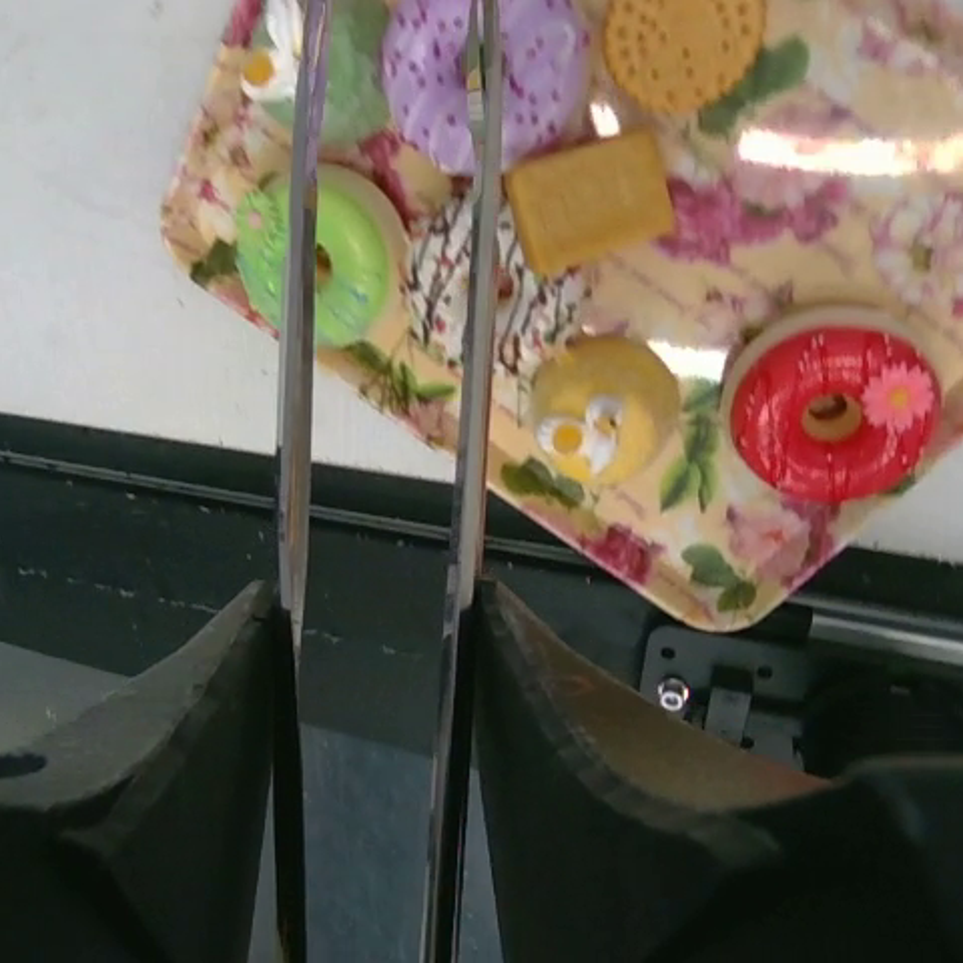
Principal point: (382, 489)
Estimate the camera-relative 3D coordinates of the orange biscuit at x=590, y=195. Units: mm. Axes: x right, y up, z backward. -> (68, 97, -284)
